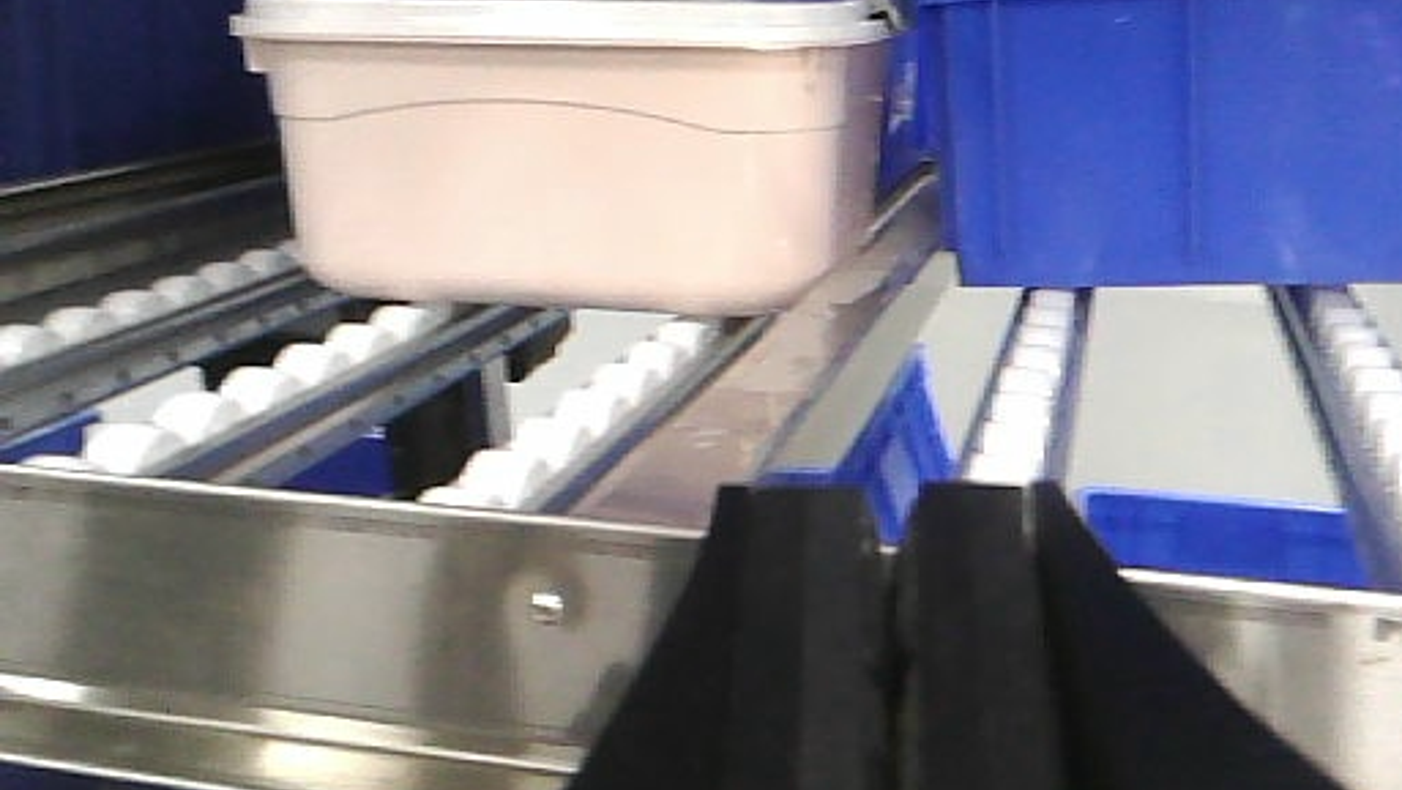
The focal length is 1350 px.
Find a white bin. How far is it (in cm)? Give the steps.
Location: (578, 146)
Edge pixels: (281, 152), (874, 158)
Span in the image = √((874 - 281)² + (158 - 152)²) = 593 px
Physical span ≈ 29.5 cm
Depth = focal length × physical span / span in the image = 1350 × 29.5 / 593 = 67.2 cm
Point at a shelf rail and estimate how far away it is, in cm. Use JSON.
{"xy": [332, 624], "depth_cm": 39.7}
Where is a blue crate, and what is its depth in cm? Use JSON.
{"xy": [1340, 102], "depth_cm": 66.8}
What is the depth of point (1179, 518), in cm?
120.9
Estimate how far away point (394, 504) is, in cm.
38.0
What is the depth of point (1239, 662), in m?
0.343
